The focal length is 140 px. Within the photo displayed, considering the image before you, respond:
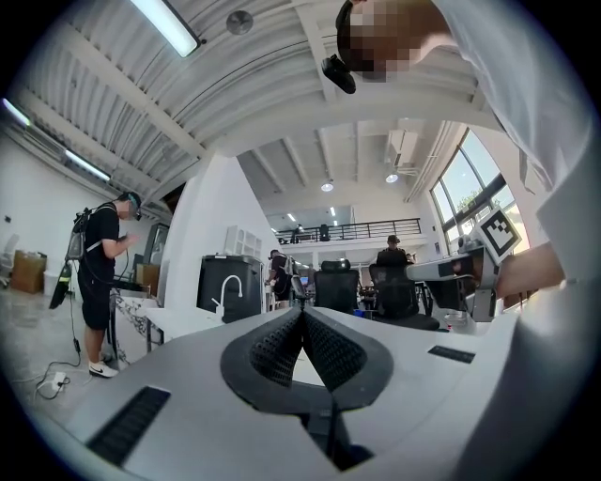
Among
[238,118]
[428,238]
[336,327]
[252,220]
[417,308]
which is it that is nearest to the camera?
[336,327]

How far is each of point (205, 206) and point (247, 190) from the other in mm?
2314

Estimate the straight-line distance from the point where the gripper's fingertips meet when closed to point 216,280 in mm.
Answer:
1441

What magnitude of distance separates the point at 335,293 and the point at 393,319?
641mm

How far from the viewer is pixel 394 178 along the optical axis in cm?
504.5

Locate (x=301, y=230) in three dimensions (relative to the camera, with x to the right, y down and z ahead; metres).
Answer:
(0.161, -0.506, 7.392)

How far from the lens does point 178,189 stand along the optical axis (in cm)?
238.4

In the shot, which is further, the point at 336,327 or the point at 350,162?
the point at 350,162

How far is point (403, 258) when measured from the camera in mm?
1359

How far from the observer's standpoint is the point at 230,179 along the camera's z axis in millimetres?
2812

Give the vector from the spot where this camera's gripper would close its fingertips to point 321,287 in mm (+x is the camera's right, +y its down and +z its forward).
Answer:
(250, 488, 1432)

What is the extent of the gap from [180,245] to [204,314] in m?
0.661

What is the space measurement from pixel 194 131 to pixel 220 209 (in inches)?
57.09

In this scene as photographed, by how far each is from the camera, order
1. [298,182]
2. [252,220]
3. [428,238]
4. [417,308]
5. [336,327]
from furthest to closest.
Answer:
[298,182], [428,238], [252,220], [417,308], [336,327]

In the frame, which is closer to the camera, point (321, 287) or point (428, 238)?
point (321, 287)

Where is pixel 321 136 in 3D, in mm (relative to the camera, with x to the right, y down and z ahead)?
(852, -3880, 4559)

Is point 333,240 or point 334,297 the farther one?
point 333,240

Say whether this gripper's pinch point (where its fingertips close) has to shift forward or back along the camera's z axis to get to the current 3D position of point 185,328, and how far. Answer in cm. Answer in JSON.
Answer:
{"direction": "forward", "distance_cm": 51.4}

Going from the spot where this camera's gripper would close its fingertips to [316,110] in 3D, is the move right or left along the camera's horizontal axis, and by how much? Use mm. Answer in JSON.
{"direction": "right", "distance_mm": 174}

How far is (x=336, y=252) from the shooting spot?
639.9 cm

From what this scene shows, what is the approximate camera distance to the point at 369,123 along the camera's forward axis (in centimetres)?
381.4

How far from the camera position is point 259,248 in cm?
345.0

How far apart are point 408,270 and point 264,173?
715.4cm

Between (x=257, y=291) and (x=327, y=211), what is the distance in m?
6.557

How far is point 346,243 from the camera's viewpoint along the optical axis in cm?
614.9

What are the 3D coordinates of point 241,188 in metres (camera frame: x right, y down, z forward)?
(-1.397, -1.274, 3.211)

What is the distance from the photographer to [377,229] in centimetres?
617.7
